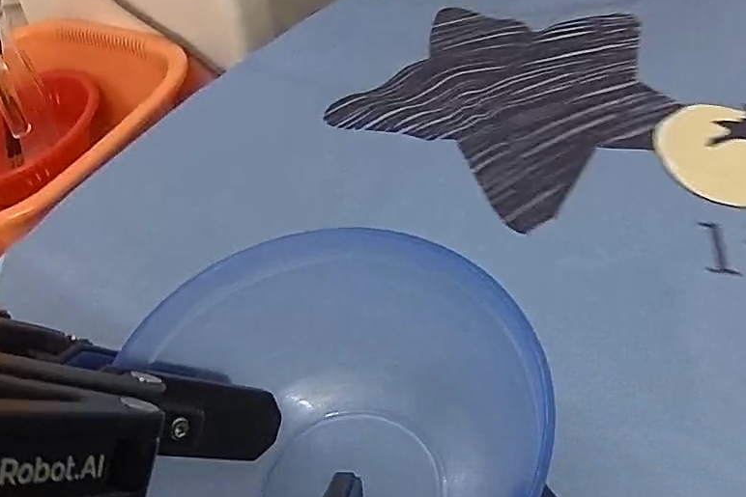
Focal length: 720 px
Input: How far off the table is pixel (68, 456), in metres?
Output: 0.143 metres
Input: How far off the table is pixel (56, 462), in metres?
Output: 0.145 metres
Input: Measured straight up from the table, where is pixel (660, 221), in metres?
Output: 0.000 metres
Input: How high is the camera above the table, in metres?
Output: 0.224 metres
